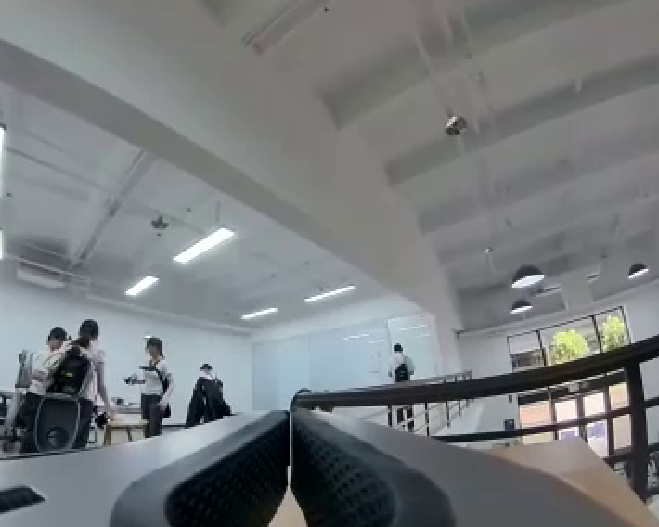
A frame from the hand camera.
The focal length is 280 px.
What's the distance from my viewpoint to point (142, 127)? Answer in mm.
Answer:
1075 mm
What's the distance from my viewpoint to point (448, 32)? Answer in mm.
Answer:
2141 mm
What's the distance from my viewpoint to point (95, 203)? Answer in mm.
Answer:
3130 mm
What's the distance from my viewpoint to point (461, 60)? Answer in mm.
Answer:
2409 mm
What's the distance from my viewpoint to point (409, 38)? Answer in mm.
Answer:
2187 mm
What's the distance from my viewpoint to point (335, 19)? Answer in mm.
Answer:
1970 mm
